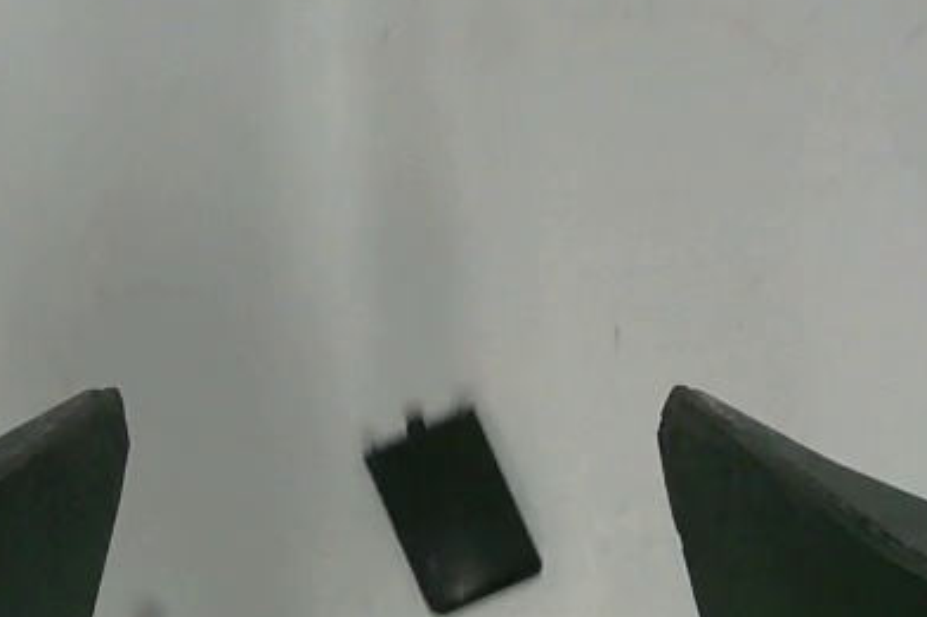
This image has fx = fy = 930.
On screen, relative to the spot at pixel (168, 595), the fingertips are higher.
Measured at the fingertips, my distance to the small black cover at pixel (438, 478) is 147 millimetres.
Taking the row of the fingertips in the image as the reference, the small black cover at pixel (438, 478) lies below it.
